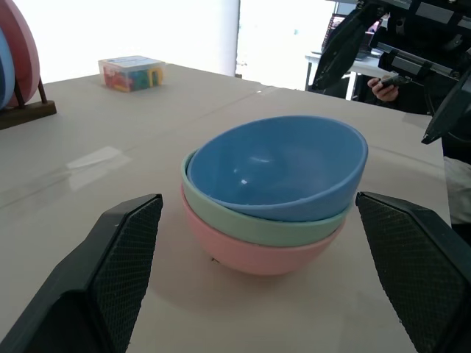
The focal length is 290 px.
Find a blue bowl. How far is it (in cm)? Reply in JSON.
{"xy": [282, 168], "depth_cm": 27.3}
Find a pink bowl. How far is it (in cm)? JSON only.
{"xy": [249, 257], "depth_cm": 18.8}
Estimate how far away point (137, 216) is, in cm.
7.9
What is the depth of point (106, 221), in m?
0.07
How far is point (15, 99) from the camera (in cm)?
46.7
